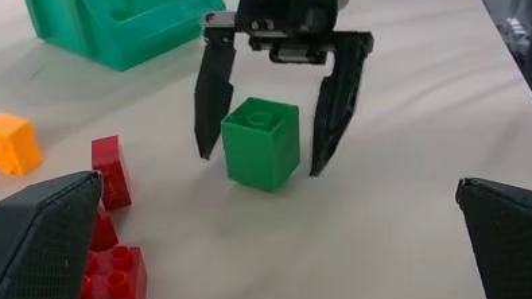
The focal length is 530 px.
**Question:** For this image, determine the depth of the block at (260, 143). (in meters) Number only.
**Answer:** 0.285

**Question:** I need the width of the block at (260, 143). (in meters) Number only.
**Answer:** 0.044

